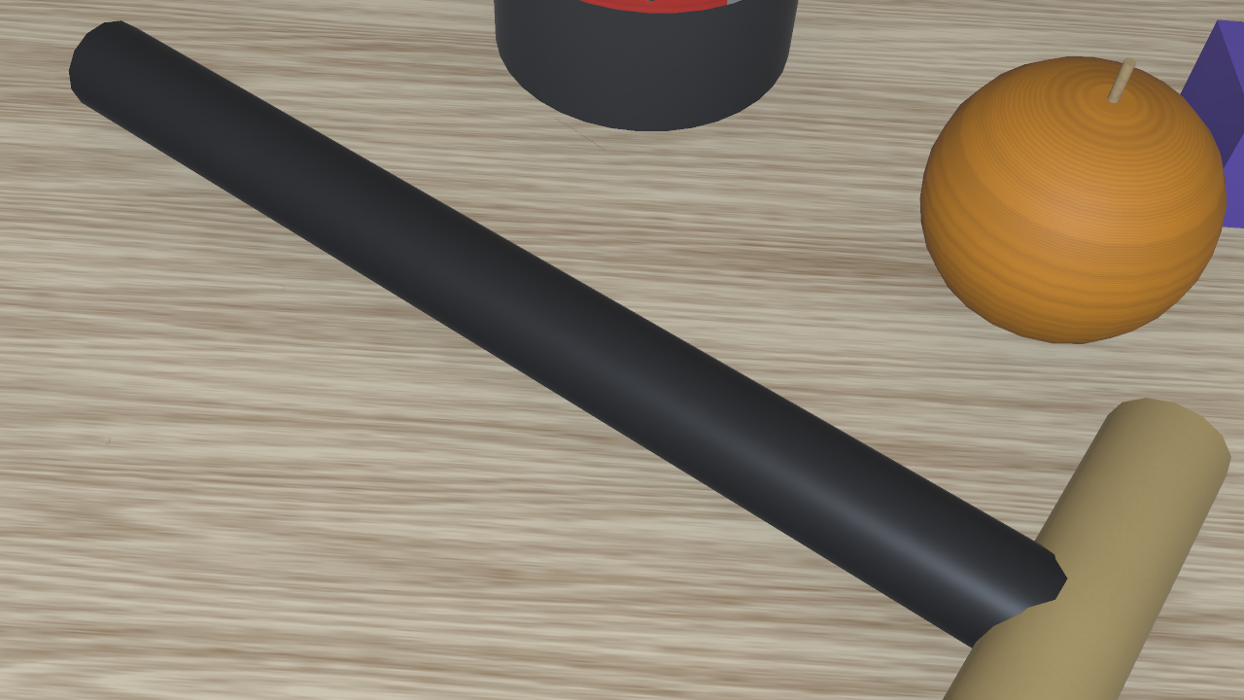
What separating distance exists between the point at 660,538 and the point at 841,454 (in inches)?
1.73

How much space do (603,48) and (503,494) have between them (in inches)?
4.91

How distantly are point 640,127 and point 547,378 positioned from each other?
0.327ft

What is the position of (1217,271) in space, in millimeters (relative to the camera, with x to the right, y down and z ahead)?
(154, -20, 328)

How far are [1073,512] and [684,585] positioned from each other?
0.264ft

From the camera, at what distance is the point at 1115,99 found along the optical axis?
0.271 m

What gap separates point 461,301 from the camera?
0.939ft

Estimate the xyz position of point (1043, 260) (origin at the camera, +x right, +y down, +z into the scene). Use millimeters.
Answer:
(90, -19, 272)

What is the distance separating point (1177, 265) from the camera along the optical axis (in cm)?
27.3

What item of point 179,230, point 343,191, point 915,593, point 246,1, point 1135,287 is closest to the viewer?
point 915,593

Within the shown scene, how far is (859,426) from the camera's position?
29.3cm

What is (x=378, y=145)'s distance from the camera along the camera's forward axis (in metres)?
0.344

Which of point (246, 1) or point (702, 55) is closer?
point (702, 55)

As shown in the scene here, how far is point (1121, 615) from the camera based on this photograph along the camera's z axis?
0.238 meters

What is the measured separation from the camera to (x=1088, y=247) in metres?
0.267

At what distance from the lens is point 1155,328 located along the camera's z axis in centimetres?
31.5

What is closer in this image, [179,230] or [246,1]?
[179,230]
